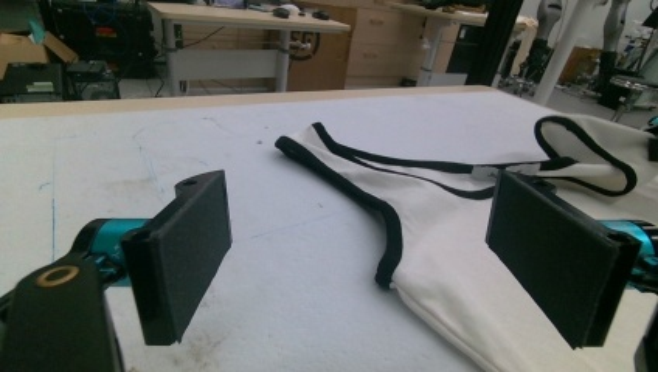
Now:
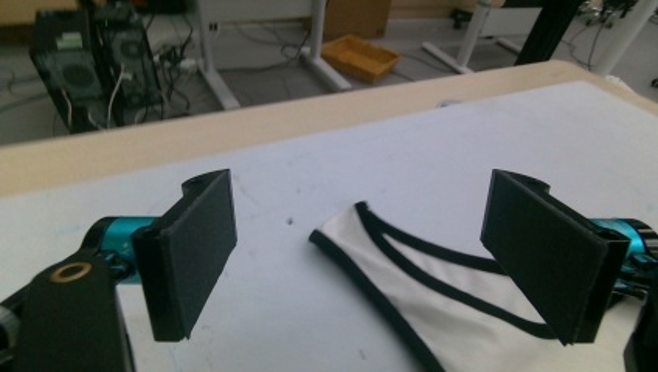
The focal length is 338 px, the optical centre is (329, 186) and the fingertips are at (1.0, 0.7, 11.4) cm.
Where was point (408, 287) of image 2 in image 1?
[357, 168]
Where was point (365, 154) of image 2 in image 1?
[321, 111]
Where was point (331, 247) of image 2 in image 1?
[293, 147]
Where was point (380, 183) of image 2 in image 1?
[334, 124]
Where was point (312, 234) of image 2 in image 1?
[278, 140]
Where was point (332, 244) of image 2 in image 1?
[295, 142]
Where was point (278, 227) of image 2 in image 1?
[250, 144]
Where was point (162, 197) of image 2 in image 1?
[148, 126]
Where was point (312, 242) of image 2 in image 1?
[278, 149]
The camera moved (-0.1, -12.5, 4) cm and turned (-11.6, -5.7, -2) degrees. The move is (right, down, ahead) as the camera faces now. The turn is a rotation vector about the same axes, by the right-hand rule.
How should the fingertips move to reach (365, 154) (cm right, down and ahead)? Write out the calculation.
Same point in image 1: (321, 111)
Lens distortion: small
With the camera's turn undone = (321, 111) rotated by (11.6, 5.7, 2) degrees = (359, 35)
Disparity in y = 35 − 154 = -119 px
Pixels from centre = 35 − 186 = -151 px
Depth = (focal length × move down − pixels from centre × move ahead) / disparity = (338 × (-12.5) − (-151) × 4) / (-119) = (-4225 − (-604)) / (-119) = -3621 / (-119) = 30.4 cm
Right of the camera = (x − centre x) × depth / focal length = (365 − 329) × 30.4 / 338 = 3.2 cm
Down from the camera = (y − centre y) × depth / focal length = (154 − 186) × 30.4 / 338 = -2.9 cm
Offset = (right, down, depth) − fingertips = (3.2, -2.9, 30.4) − (1.0, 0.7, 11.4) = (2.2, -3.6, 19.0) cm
Would the fingertips close on that exact spot? no
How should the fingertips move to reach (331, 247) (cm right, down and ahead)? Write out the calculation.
Same point in image 1: (293, 147)
Lens distortion: small
With the camera's turn undone = (293, 147) rotated by (11.6, 5.7, 2) degrees = (329, 75)
Disparity in y = 75 − 247 = -172 px
Pixels from centre = 75 − 186 = -111 px
Depth = (focal length × move down − pixels from centre × move ahead) / disparity = (338 × (-12.5) − (-111) × 4) / (-172) = (-4225 − (-444)) / (-172) = -3781 / (-172) = 22.0 cm
Right of the camera = (x − centre x) × depth / focal length = (331 − 329) × 22.0 / 338 = 0.1 cm
Down from the camera = (y − centre y) × depth / focal length = (247 − 186) × 22.0 / 338 = 4.0 cm
Offset = (right, down, depth) − fingertips = (0.1, 4.0, 22.0) − (1.0, 0.7, 11.4) = (-0.9, 3.3, 10.6) cm
Would the fingertips close on that exact spot? no
